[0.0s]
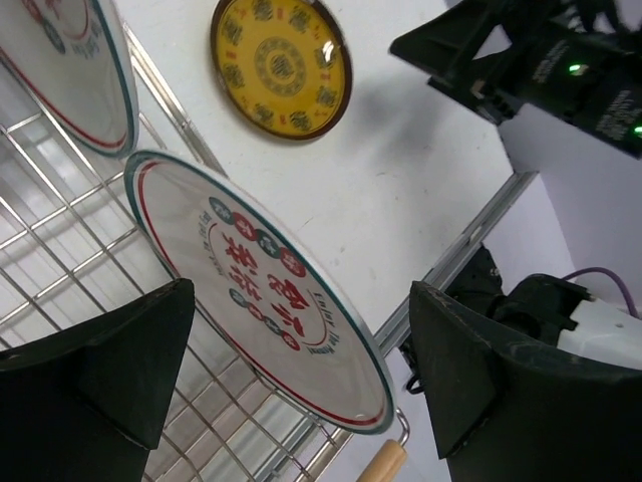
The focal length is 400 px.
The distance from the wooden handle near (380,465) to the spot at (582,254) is 64.2 cm.
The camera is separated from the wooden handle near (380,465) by 22.2 cm.
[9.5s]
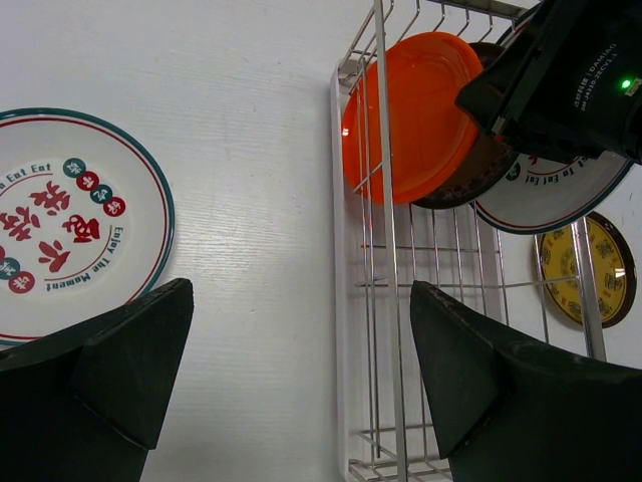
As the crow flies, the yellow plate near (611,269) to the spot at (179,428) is 54.6 cm.
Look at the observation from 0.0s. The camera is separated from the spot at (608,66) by 26.2 cm.
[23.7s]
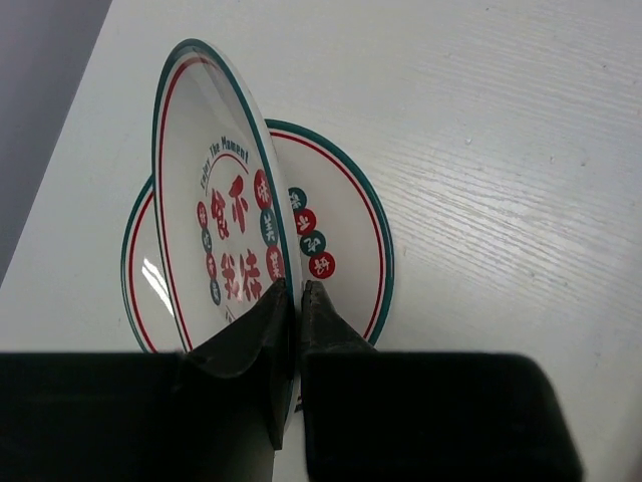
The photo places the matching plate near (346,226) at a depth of 26.1 cm.
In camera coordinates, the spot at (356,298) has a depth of 25.8 cm.
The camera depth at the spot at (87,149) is 34.3 cm.
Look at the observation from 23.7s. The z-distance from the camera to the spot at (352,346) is 8.3 cm.
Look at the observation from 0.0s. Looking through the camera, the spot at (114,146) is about 19.5 cm away.
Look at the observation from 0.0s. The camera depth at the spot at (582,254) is 68.3 cm.
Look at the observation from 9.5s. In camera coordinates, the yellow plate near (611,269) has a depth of 50.6 cm.
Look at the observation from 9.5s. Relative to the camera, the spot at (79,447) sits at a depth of 8.0 cm.
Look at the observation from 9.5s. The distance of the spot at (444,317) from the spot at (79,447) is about 9.2 cm.
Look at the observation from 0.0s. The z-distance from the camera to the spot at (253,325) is 28.7 cm.
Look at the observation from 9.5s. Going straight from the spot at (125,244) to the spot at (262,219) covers 12.8 cm.
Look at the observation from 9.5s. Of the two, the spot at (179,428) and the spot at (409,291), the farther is the spot at (409,291).
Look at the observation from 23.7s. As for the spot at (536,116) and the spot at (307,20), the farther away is the spot at (307,20).
